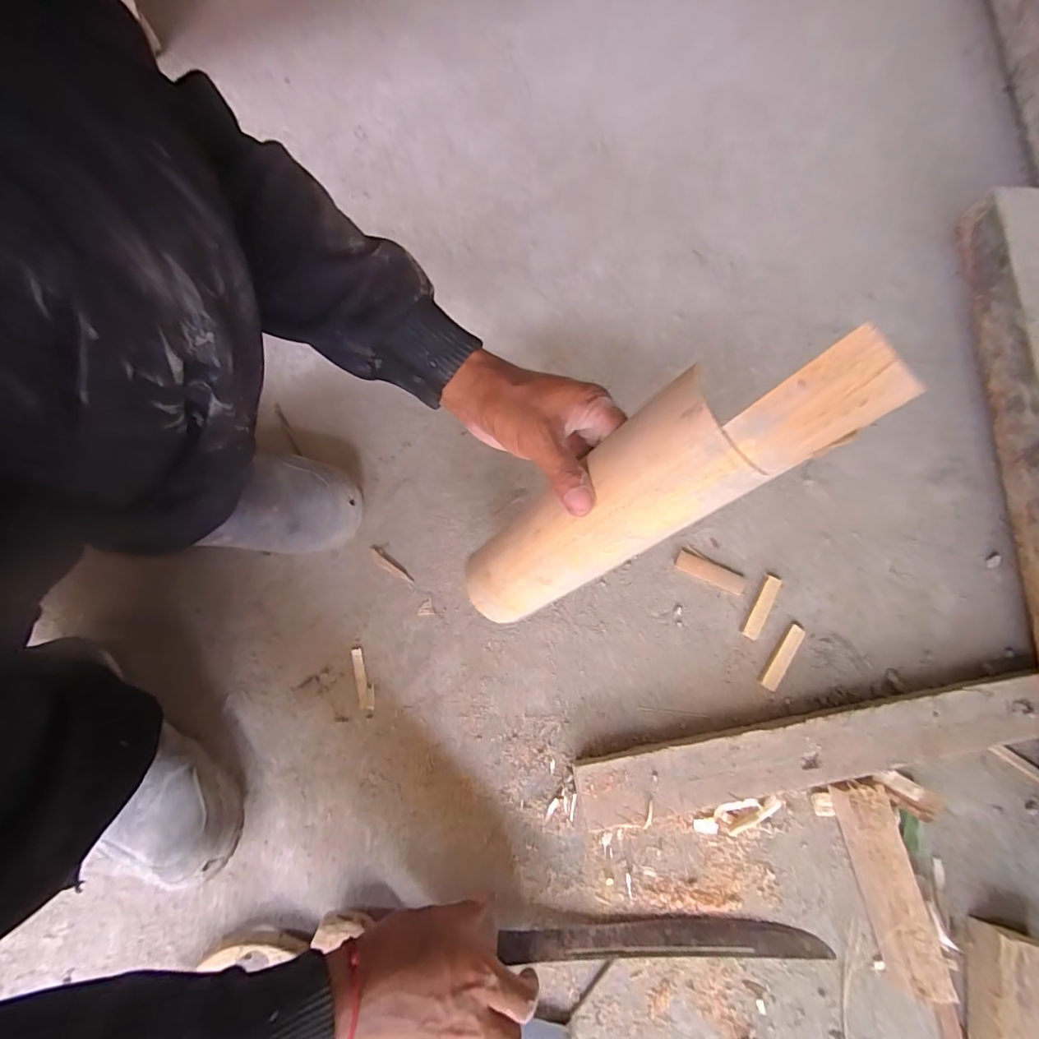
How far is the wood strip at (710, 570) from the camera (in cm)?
51.7
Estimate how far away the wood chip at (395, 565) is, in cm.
51.5
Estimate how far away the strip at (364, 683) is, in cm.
48.3
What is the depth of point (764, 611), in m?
0.50
